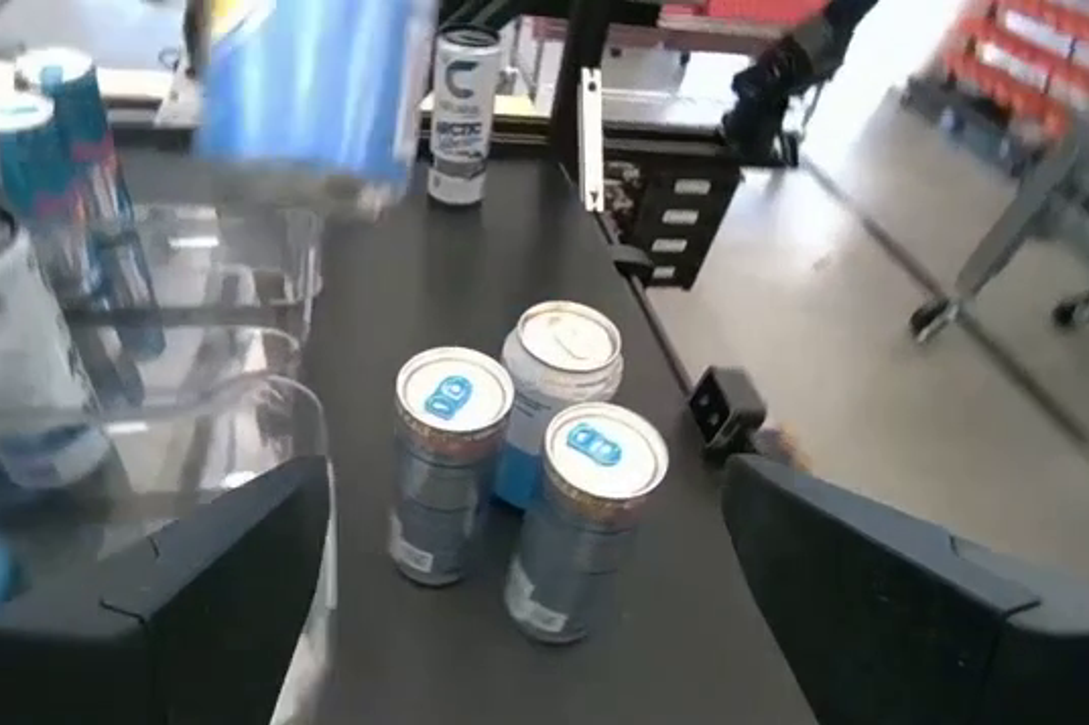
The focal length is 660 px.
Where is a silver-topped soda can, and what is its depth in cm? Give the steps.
Location: (452, 386)
Opposite edges: (399, 455), (492, 478)
Apparent size = sqrt((492 - 399)^2 + (478 - 455)^2) = 96 px
Real size: about 4.5 cm
Distance from the camera = focal length * real size / apparent size = 660 * 4.5 / 96 = 30.9 cm
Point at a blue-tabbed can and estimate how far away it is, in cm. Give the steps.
Location: (315, 61)
Opposite edges: (205, 89), (417, 109)
Apparent size = sqrt((417 - 205)^2 + (109 - 89)^2) = 213 px
Real size: about 3.9 cm
Distance from the camera = focal length * real size / apparent size = 660 * 3.9 / 213 = 12.1 cm
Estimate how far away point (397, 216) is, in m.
0.63
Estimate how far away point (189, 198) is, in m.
0.62
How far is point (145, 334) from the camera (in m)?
0.48
